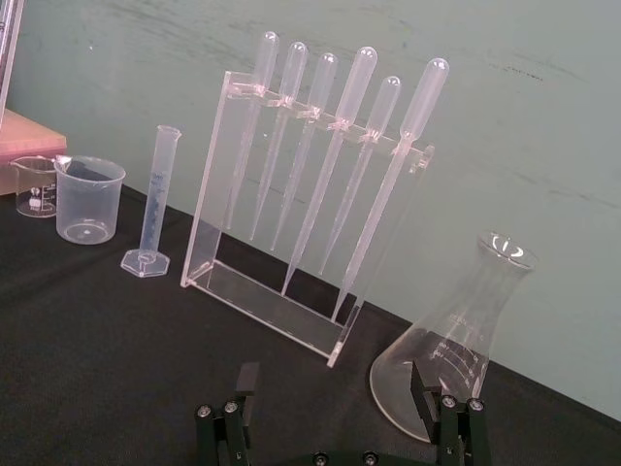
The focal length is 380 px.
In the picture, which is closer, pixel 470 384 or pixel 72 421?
pixel 72 421

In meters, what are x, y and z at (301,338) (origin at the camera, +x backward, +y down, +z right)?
(-0.329, 0.086, -0.011)

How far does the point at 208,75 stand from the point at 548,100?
1.780 feet

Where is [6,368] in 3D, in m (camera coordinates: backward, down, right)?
(-0.230, 0.078, -0.187)

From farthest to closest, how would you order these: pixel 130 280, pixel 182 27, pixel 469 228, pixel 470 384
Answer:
pixel 182 27
pixel 469 228
pixel 130 280
pixel 470 384

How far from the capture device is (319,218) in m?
0.626

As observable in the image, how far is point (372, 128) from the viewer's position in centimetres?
26.5

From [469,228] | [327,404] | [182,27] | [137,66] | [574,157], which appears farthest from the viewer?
[137,66]

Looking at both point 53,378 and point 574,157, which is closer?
point 53,378

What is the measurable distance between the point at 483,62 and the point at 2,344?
23.84 inches

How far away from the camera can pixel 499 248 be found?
25.6 centimetres

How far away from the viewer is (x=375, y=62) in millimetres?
249

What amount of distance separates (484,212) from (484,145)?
3.99 inches

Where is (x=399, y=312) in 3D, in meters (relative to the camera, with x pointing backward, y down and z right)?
(-0.694, 0.133, 0.154)

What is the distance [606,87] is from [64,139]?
658 mm

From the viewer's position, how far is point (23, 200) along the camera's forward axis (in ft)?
1.170

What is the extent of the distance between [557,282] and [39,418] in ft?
2.110

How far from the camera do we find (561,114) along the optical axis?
1.682 ft

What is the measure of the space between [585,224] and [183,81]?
2.299 feet

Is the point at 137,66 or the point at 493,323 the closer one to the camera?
the point at 493,323

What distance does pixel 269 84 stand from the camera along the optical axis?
0.283 m

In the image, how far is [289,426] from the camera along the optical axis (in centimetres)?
25.6

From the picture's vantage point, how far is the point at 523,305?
610 mm
